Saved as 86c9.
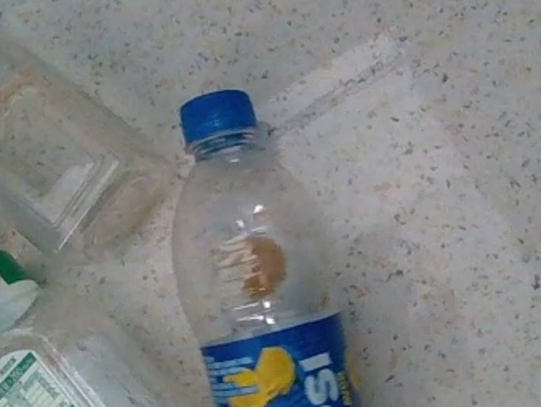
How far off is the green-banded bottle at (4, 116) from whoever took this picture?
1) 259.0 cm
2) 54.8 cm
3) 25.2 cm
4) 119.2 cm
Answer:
3)
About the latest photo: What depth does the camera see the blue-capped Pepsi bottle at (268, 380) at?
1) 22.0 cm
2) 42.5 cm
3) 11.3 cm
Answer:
1)
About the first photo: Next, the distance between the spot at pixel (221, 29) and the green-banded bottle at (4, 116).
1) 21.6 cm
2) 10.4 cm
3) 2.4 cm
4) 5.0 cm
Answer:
2)
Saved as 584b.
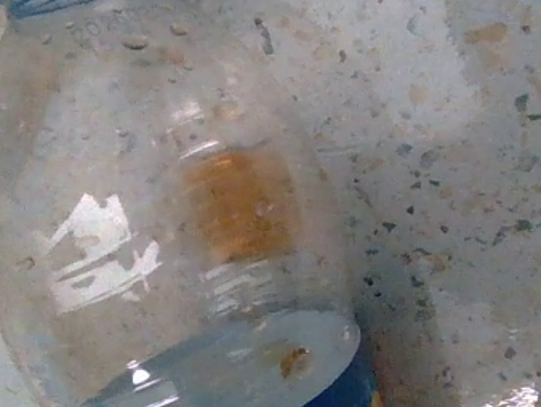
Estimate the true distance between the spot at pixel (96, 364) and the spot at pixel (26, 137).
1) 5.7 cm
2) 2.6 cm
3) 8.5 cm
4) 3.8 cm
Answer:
4)
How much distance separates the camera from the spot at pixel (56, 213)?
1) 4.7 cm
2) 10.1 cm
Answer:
2)
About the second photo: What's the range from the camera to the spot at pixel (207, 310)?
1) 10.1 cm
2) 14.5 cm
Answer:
1)
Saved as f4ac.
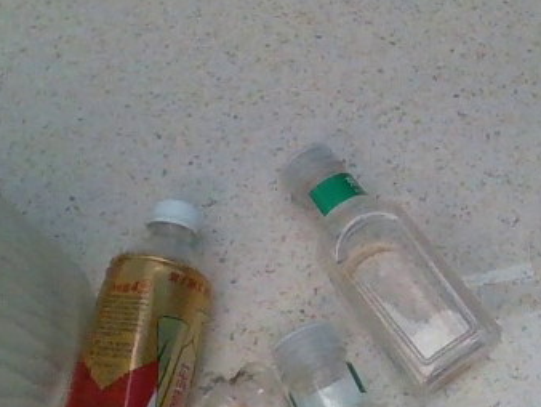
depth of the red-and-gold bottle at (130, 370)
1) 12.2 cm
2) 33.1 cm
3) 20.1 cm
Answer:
2)
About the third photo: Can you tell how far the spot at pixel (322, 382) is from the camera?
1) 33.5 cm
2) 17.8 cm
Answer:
1)
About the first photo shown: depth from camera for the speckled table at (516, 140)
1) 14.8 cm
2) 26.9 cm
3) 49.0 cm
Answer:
2)
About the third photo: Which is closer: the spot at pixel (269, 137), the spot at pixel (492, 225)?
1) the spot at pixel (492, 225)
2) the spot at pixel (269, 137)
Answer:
1)
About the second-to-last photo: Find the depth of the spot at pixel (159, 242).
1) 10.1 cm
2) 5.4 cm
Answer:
1)
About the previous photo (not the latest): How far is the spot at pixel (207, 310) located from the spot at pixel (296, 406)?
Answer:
2.1 cm
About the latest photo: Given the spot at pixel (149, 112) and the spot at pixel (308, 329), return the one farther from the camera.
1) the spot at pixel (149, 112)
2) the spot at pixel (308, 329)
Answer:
1)
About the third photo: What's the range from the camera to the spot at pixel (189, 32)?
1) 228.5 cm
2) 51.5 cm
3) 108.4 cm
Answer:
2)
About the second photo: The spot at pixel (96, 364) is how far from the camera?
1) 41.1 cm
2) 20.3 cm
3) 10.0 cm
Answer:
3)
